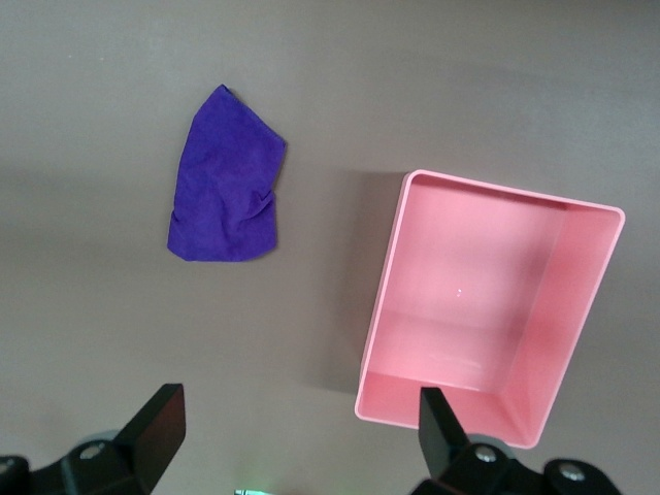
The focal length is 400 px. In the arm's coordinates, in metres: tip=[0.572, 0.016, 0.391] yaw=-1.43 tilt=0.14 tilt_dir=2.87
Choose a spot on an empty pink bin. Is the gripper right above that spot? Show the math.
Empty pink bin: pixel (578, 299)
Spot straight below the gripper: (337, 223)
Error right in the image ≈ 0.292 m
Error up in the image ≈ -0.079 m
Image right, in the arm's axes = (cos(yaw), sin(yaw)) = (cos(-1.43), sin(-1.43)) = (0.140, -0.990)
Image up, in the arm's axes = (-sin(yaw), cos(yaw)) = (0.990, 0.140)
Move = error right × image right + error up × image up = 0.292 × (0.140, -0.990) + (-0.079) × (0.990, 0.140) = (-0.037, -0.300) m
Goal = tip + move = (0.572, 0.016) + (-0.037, -0.300) = (0.535, -0.284) m
Distance to move = √((-0.037)² + (-0.300)²) = 0.302 m
Lined up (within 0.02 m)? 0.302 ≥ 0.02, so no
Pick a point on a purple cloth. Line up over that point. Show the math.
Purple cloth: pixel (227, 180)
Spot straight below the gripper: (337, 223)
Error right in the image ≈ -0.145 m
Error up in the image ≈ 0.060 m
Image right, in the arm's axes = (cos(yaw), sin(yaw)) = (cos(-1.43), sin(-1.43)) = (0.140, -0.990)
Image up, in the arm's axes = (-sin(yaw), cos(yaw)) = (0.990, 0.140)
Move = error right × image right + error up × image up = -0.145 × (0.140, -0.990) + 0.060 × (0.990, 0.140) = (0.039, 0.152) m
Goal = tip + move = (0.572, 0.016) + (0.039, 0.152) = (0.611, 0.168) m
Distance to move = √(0.039² + 0.152²) = 0.157 m
Lined up already (within 0.02 m)? 0.157 ≥ 0.02, so no
